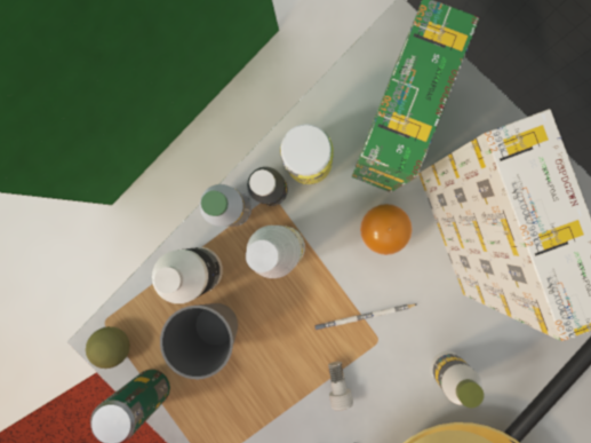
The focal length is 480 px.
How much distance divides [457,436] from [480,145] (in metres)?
0.447

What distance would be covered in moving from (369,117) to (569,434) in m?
0.522

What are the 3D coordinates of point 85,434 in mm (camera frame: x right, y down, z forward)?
(-442, 448, 1018)

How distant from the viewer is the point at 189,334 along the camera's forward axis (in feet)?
2.161

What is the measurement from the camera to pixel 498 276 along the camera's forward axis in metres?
0.482

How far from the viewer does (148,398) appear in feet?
1.993

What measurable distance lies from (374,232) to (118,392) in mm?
374

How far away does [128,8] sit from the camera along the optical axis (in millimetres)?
830

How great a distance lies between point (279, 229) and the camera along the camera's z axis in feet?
1.755

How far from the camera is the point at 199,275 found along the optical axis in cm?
58.3

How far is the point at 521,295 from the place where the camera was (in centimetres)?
43.7

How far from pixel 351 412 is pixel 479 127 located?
439 millimetres

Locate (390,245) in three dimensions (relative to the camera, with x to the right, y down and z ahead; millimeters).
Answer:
(122, 31, 616)

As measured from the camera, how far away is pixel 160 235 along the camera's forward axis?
1.422m

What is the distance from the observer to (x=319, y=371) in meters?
0.676

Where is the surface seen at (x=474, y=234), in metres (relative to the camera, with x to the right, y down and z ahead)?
(0.193, 0.014, 0.511)
